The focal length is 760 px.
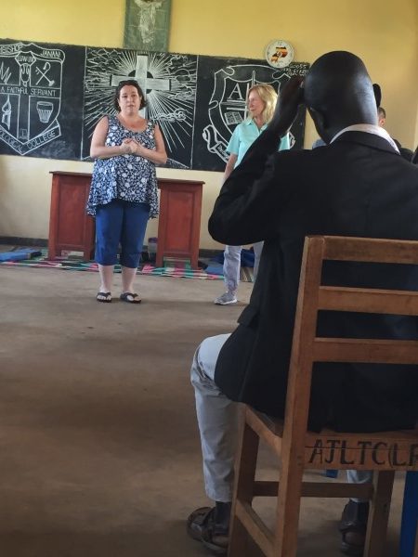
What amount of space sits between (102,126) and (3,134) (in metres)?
3.70

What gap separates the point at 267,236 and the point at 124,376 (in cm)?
197

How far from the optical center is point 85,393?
10.4 ft

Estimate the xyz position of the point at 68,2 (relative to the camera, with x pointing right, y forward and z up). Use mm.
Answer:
(-1501, 8078, 2947)

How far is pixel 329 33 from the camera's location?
8.15 metres

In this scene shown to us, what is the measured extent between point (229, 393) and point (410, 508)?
23.0 inches

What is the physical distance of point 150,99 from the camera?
8203 mm

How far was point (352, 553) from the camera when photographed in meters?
1.99

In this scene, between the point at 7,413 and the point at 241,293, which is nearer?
the point at 7,413

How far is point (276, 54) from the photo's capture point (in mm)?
8141

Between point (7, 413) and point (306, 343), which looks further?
point (7, 413)

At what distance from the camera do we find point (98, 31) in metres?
8.11

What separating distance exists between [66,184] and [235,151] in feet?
9.26

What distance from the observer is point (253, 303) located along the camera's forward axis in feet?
5.42

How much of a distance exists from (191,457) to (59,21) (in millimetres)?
6665

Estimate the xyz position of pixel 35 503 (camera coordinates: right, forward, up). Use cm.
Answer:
(-49, 214, -64)

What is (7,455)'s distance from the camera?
2.46 m

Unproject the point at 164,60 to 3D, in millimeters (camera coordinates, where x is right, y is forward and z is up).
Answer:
(-474, 8141, 2341)

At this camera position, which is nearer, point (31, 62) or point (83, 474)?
point (83, 474)

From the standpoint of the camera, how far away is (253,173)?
5.64ft

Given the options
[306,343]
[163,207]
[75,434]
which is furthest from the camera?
[163,207]

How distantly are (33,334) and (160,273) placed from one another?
286cm

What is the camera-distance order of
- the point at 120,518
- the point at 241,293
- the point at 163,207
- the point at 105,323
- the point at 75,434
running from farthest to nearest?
the point at 163,207 → the point at 241,293 → the point at 105,323 → the point at 75,434 → the point at 120,518
